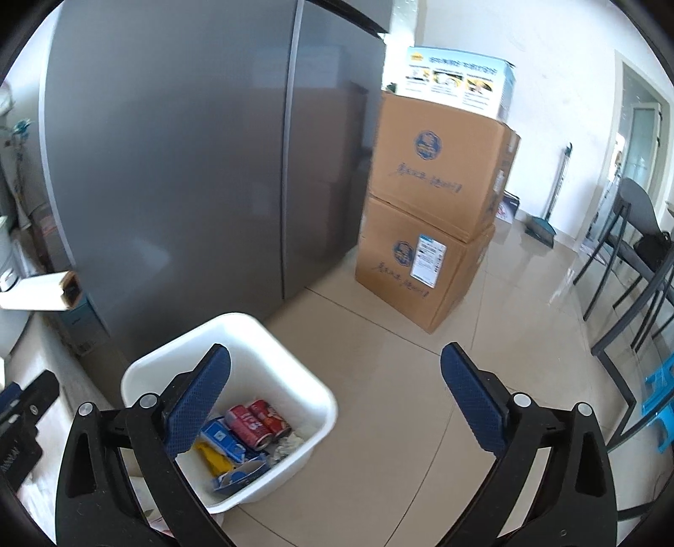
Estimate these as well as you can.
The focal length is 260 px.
So which is further, the spot at pixel (353, 494) or the spot at pixel (413, 288)? Answer: the spot at pixel (413, 288)
Which is further into the scene, the spot at pixel (333, 384) or the blue carton @ (221, 438)? Answer: the spot at pixel (333, 384)
How far away does the spot at pixel (314, 298) sit from the point where this was shot? Roughly is fine. Answer: 785 mm
In this photo, does the spot at pixel (501, 333) lie less than 300 mm from the point the shot was taken from? Yes or no? Answer: no
Report the depth value at the spot at pixel (185, 224). Roughly is fine. Answer: 338 mm
I want to know how far the spot at pixel (388, 80) is from the camera. Roughly is fine. Answer: 647 mm
